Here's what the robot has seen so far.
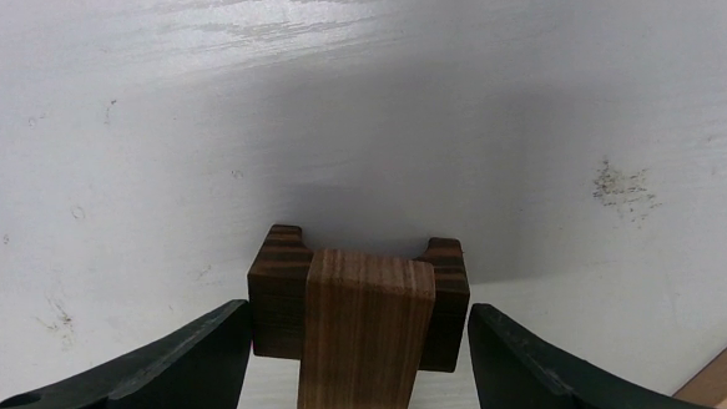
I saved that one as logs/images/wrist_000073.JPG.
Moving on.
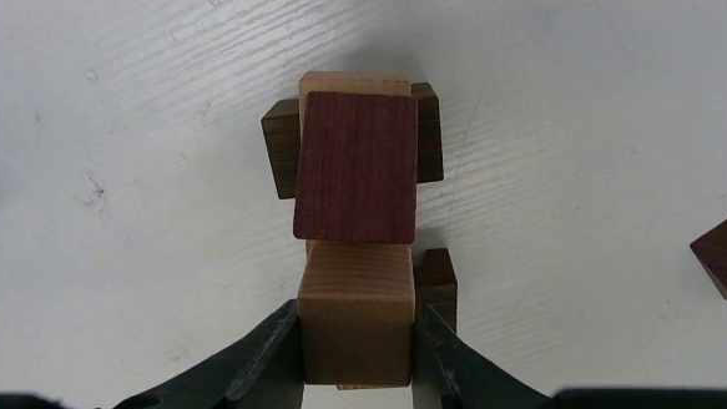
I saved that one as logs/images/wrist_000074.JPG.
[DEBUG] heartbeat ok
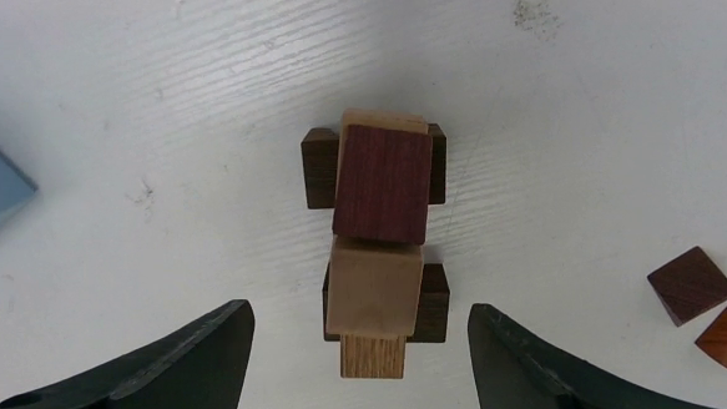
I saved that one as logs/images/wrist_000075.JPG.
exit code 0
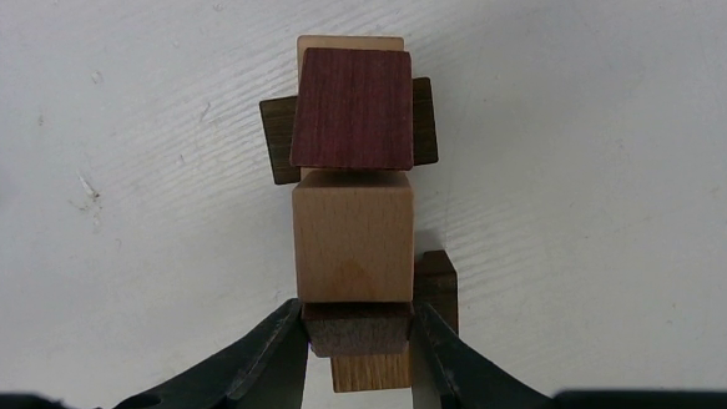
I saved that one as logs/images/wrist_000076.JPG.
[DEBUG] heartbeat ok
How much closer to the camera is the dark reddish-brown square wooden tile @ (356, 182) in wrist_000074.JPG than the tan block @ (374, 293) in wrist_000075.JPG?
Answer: 3.8 cm
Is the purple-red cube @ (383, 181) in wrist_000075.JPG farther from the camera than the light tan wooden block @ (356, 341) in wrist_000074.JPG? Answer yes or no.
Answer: yes
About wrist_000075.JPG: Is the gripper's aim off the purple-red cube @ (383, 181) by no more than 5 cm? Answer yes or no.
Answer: yes
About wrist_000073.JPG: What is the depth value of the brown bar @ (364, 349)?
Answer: 12.3 cm
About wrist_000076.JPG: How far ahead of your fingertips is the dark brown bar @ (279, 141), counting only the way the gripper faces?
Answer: 5.7 cm
